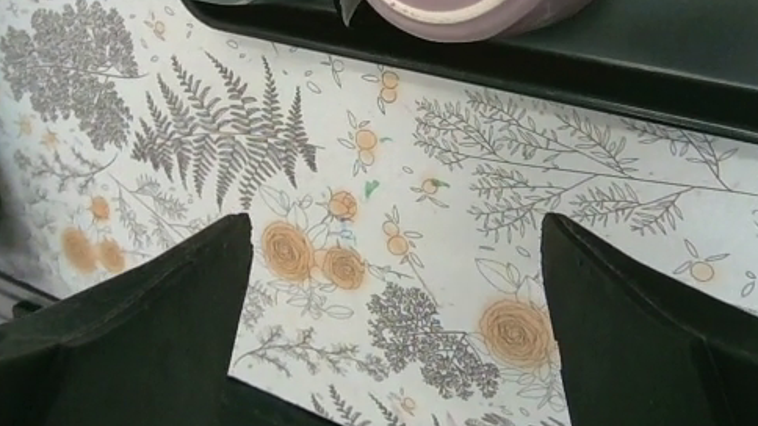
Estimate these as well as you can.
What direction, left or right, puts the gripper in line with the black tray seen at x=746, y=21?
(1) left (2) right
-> 2
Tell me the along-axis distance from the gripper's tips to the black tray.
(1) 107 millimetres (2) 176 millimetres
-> 1
